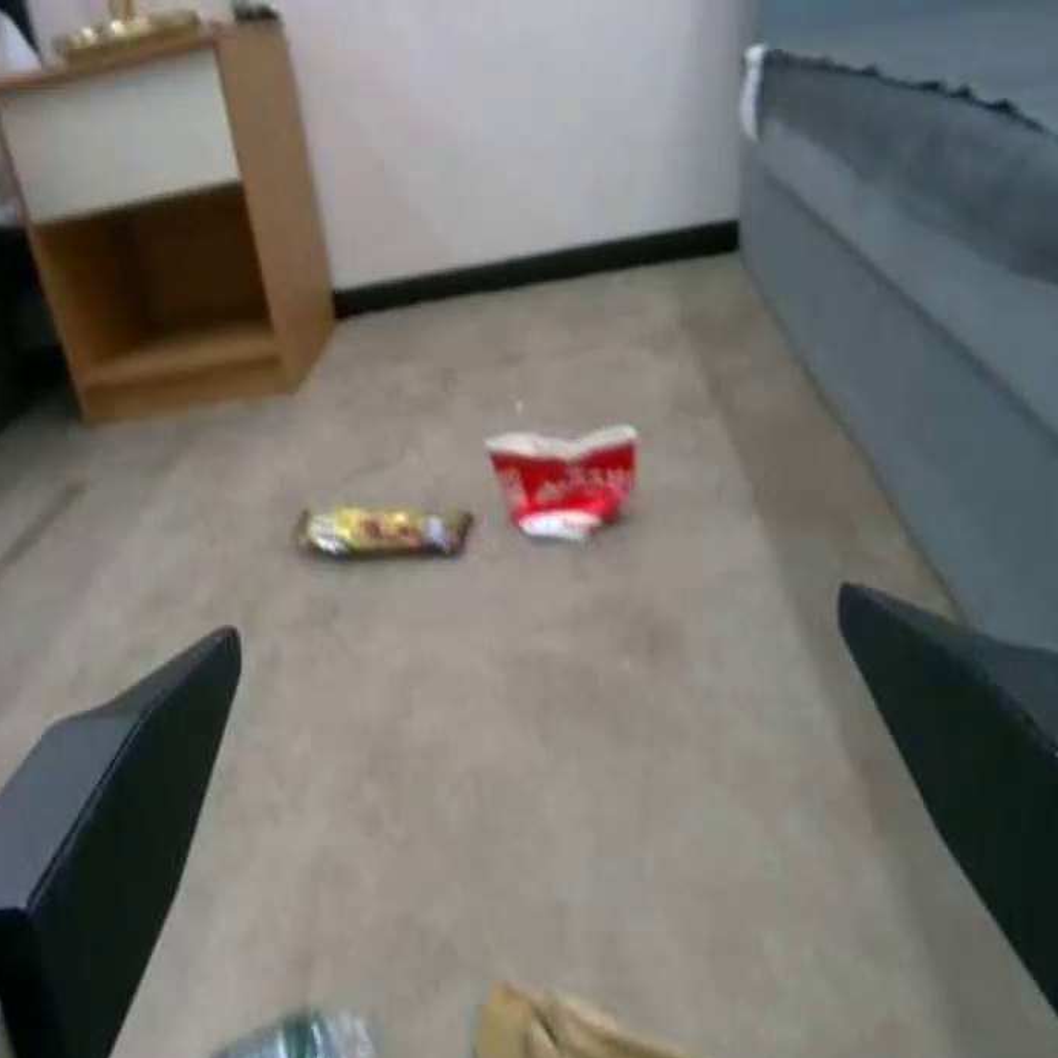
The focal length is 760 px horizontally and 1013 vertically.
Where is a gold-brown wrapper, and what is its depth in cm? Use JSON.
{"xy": [385, 533], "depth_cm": 85.8}
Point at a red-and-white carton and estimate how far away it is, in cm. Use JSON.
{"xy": [565, 480], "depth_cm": 80.9}
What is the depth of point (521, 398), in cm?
111.6
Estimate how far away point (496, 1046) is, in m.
0.405
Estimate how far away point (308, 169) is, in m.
1.456
